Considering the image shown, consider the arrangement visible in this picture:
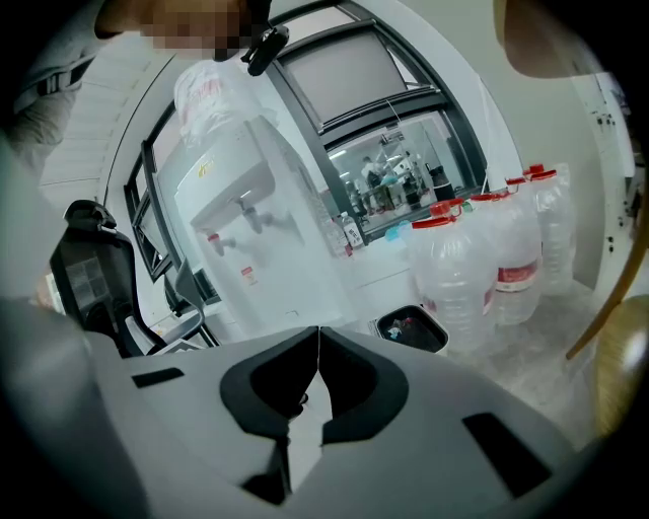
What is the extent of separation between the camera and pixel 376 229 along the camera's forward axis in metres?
0.87

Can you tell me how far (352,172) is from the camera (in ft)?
3.05

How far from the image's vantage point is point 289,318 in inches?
13.46

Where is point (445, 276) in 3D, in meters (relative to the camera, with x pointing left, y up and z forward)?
(-0.335, -0.056, 0.347)

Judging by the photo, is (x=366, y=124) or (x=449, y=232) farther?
(x=366, y=124)

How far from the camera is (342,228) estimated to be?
72.0cm

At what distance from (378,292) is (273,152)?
0.61 meters

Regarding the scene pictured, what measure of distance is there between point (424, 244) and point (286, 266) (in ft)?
1.25

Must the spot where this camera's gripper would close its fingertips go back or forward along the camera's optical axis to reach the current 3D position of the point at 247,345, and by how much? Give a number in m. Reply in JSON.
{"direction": "back", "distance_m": 0.038}

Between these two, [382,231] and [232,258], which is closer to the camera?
[232,258]

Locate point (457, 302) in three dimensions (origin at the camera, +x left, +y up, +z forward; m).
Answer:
(-0.388, -0.135, 0.343)

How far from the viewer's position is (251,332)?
1.148 feet

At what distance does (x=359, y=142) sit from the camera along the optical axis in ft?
2.72

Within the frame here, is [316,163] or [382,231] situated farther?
[382,231]

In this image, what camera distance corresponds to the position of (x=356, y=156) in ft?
2.92

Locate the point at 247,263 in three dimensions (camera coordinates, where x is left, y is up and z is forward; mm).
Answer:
(167, -17, 324)

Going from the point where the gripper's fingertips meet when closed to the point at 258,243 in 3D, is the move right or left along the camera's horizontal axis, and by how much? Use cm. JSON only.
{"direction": "left", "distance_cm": 12.8}

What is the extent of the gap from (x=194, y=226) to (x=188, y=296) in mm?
640

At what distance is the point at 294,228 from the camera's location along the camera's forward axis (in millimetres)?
284

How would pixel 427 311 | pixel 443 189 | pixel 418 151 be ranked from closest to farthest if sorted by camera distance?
pixel 427 311 → pixel 443 189 → pixel 418 151

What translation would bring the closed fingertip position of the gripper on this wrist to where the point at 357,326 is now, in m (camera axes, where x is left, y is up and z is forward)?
(-0.088, -0.111, 0.222)

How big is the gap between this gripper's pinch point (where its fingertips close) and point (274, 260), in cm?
22.8

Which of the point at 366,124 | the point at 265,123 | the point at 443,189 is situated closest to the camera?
the point at 265,123

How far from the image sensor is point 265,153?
22.5 centimetres

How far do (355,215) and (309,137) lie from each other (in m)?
0.50

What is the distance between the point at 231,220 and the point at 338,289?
10.60 inches

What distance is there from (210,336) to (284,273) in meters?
1.24
